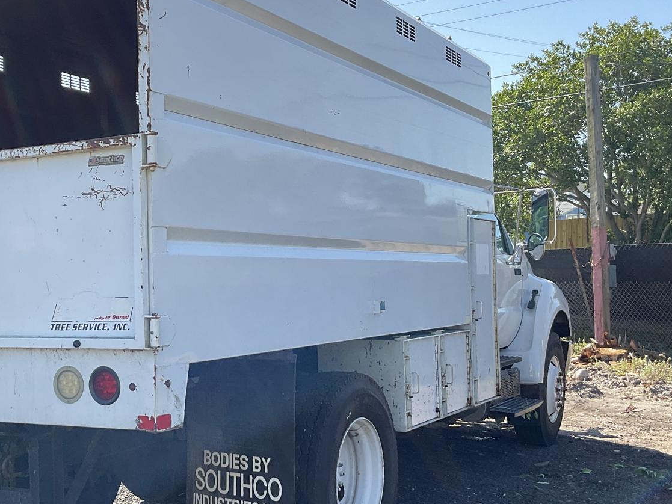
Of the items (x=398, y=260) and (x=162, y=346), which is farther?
(x=398, y=260)

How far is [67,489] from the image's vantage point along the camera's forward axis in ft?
12.1

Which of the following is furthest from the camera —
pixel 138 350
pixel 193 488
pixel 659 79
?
pixel 659 79

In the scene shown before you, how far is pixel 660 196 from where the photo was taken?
22357 mm

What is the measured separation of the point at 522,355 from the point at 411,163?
2.79 metres

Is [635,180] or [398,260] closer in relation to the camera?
[398,260]

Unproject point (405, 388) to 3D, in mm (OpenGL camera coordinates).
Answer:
(388, -775, -5170)

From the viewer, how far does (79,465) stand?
3.79m

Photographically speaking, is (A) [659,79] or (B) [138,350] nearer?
(B) [138,350]

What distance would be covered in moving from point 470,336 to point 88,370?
3.64m

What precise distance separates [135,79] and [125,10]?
3.48 ft

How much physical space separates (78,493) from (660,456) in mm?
5691

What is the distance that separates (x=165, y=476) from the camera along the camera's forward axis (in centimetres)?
451

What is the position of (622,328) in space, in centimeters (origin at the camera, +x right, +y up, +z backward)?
(434, -118, -1429)

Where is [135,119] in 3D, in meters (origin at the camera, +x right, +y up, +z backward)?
(-1.52, 1.00, -6.68)

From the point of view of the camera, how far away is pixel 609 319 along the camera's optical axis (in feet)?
47.3

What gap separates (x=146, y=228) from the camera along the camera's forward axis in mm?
3215

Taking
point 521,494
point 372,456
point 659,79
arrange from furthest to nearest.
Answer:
point 659,79 > point 521,494 > point 372,456

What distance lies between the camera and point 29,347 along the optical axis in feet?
11.2

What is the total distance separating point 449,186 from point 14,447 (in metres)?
3.57

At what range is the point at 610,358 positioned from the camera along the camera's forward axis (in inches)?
534

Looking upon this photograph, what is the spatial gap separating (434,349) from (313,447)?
1721mm

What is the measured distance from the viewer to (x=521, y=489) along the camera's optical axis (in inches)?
259
